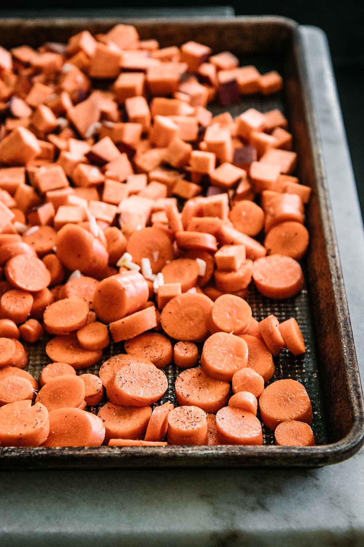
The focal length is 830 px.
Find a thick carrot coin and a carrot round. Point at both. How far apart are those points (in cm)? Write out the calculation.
Thick carrot coin: pixel (137, 384), depth ≈ 50.3 cm
Carrot round: pixel (74, 428), depth ≈ 47.8 cm
Gap across the image ≈ 4.1 cm
Depth gap = 50.3 - 47.8 = 2.5 cm
Distance = √(gap across the image² + depth gap²) = √(4.1² + 2.5²) = 4.8 cm
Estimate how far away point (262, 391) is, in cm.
51.1
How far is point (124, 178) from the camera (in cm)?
65.5
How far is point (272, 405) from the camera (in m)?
0.504
